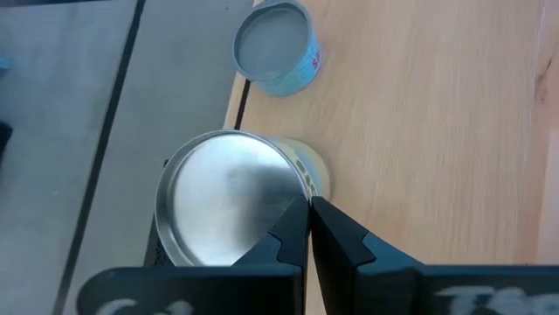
What is the depth value of the surface at column 331, row 142? Use inches. Leave out the unit.
8.0
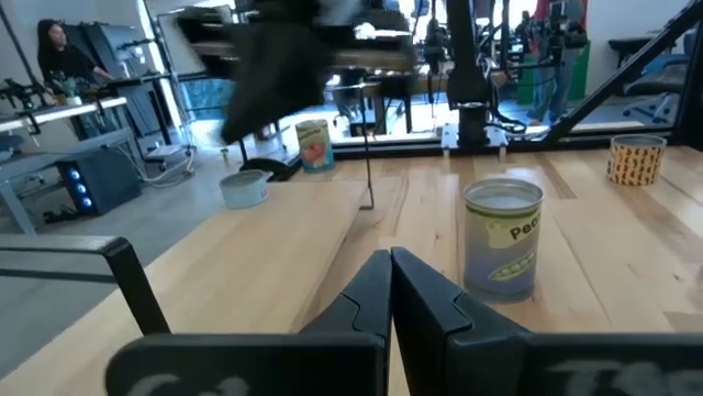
What is the depth value of the surface at column 40, row 314? Use inches. Leave out the unit.
70.7
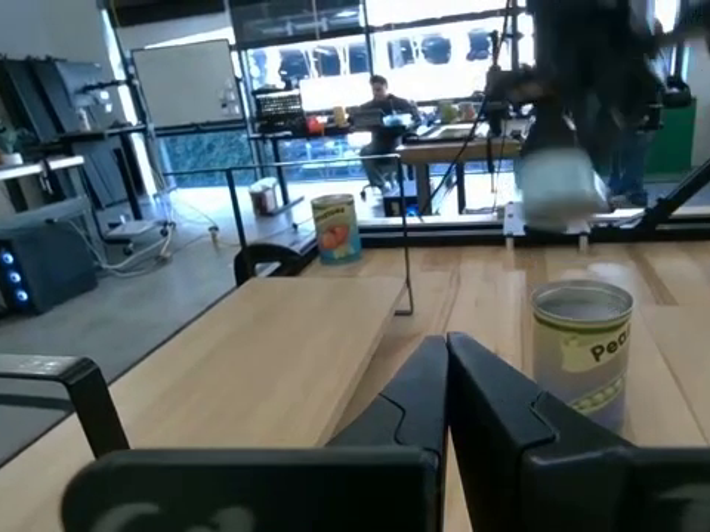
What is the depth value of the surface at column 290, row 121? Use inches. Leave out the unit.
162.6
